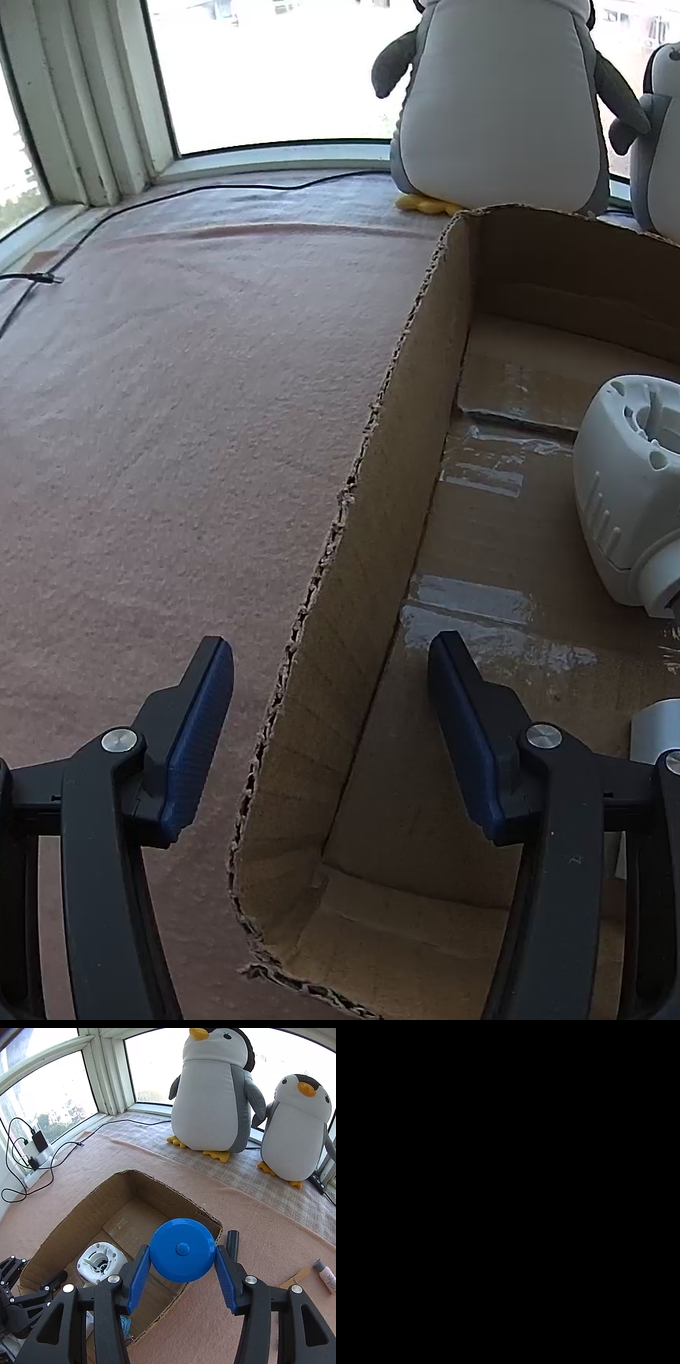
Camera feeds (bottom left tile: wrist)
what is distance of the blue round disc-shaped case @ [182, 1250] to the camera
0.105 m.
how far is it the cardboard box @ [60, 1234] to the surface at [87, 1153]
0.294 m.
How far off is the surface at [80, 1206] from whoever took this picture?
0.201 m.
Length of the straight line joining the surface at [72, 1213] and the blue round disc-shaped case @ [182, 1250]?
0.169 m.
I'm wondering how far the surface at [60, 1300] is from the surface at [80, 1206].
0.167 m.
